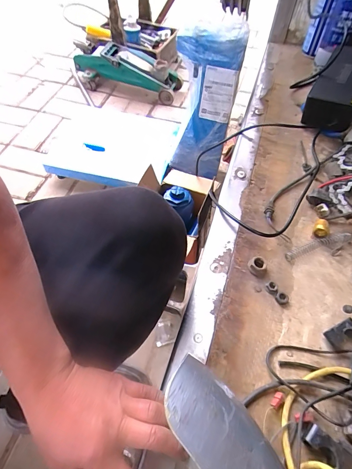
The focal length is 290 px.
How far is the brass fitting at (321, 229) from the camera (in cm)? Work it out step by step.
Edge pixels: (320, 218), (320, 238)
Actual size ~ 3.0 cm
Size in the image = 238 - 218 = 20 px
Depth = focal length * actual size / size in the image = 290 * 3.0 / 20 = 43.5 cm
